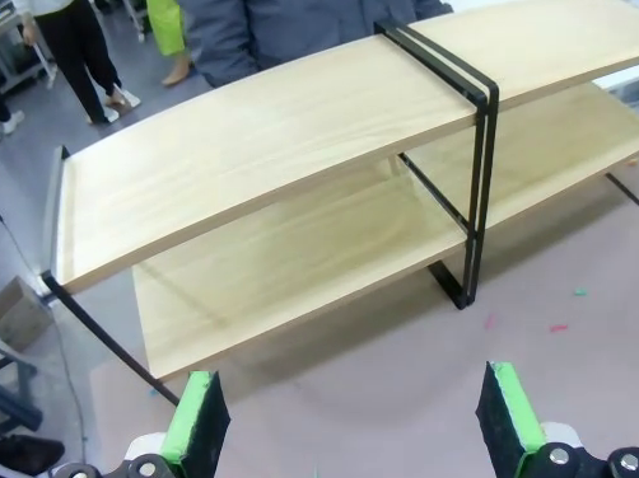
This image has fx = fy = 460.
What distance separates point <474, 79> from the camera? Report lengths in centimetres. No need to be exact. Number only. 40
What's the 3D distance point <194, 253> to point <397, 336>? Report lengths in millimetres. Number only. 301
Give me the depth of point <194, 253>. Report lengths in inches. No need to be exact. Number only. 23
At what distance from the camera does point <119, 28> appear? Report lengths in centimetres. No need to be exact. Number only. 345
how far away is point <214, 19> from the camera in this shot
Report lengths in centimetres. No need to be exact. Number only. 61
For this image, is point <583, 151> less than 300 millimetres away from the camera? no
